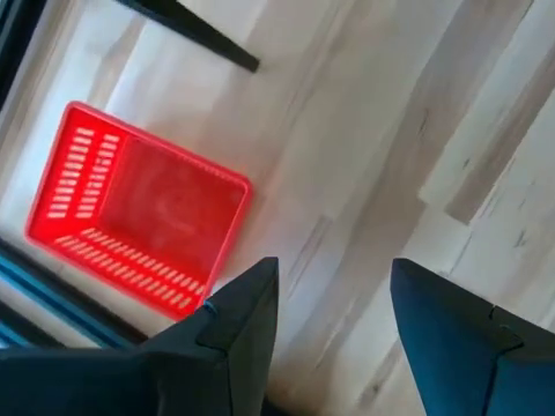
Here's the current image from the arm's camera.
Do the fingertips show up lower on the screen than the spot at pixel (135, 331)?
no
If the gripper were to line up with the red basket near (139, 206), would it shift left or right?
left
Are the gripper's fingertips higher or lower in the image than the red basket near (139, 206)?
lower
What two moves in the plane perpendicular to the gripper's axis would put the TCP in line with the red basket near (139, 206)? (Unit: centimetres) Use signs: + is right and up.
[-15.7, -5.1]
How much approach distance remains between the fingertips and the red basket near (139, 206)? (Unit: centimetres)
20.9
